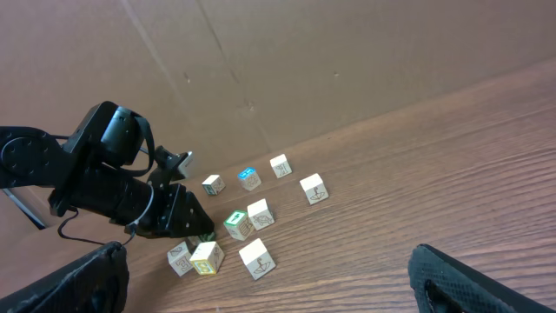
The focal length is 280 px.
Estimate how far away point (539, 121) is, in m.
0.369
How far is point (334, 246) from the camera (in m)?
0.334
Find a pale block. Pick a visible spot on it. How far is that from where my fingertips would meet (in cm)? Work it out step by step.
Where the fingertips would meet: pixel (274, 258), depth ≈ 9.5 cm
Pale block: pixel (259, 263), depth ≈ 33.2 cm
Ahead = object depth − fingertip depth = 33.2 − 9.5 = 23.7 cm
Right of the fingertips ≈ -1.9 cm
Down from the fingertips ≈ 9.3 cm
Total distance = √(ahead² + right² + down²) = √(23.7² + (-1.9)² + 9.3²) = 25.5 cm
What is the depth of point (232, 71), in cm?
58.1
